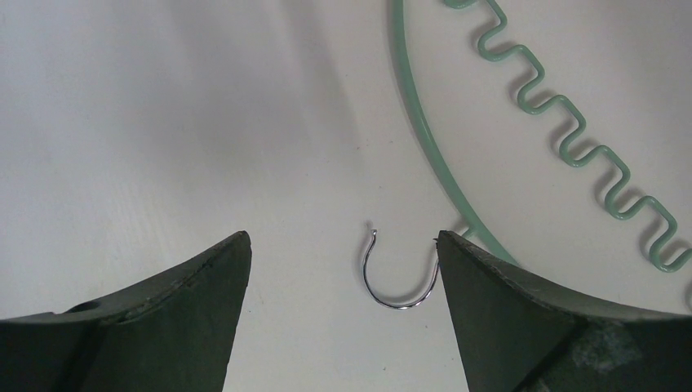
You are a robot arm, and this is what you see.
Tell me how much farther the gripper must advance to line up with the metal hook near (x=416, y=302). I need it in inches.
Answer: 0.4 inches.
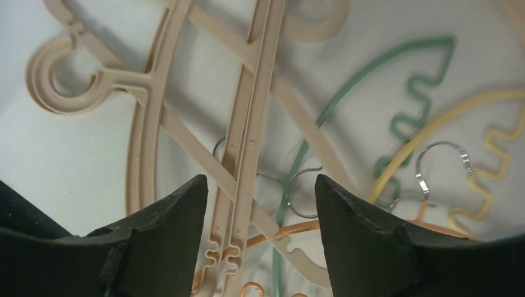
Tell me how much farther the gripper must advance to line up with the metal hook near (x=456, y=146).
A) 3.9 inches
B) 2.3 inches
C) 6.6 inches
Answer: A)
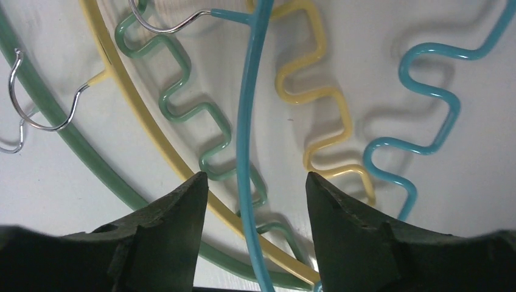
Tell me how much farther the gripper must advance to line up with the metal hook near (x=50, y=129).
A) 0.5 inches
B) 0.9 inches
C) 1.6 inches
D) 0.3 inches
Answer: C)
